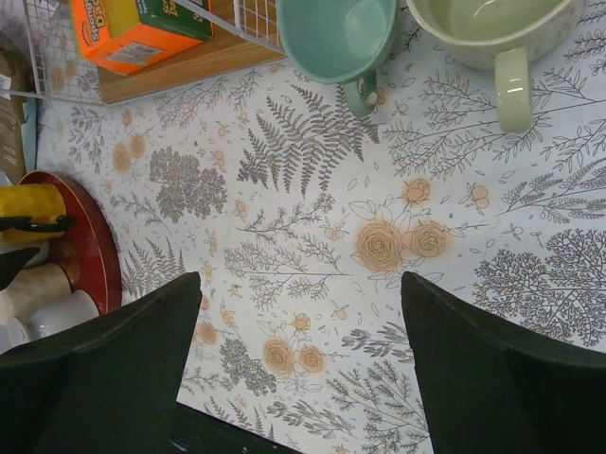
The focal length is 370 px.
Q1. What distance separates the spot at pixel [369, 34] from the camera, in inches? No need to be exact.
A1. Relative to the camera, the spot at pixel [369, 34] sits at a depth of 11 inches.

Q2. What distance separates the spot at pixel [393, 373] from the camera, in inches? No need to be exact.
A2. Relative to the camera, the spot at pixel [393, 373] sits at a depth of 13 inches.

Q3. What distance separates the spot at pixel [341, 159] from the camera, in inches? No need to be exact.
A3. Relative to the camera, the spot at pixel [341, 159] sits at a depth of 13 inches.

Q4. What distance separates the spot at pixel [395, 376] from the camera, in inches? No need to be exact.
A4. Relative to the camera, the spot at pixel [395, 376] sits at a depth of 13 inches.

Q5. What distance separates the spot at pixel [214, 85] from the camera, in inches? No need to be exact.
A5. Relative to the camera, the spot at pixel [214, 85] sits at a depth of 15 inches.

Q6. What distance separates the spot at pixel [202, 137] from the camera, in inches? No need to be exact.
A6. Relative to the camera, the spot at pixel [202, 137] sits at a depth of 16 inches.

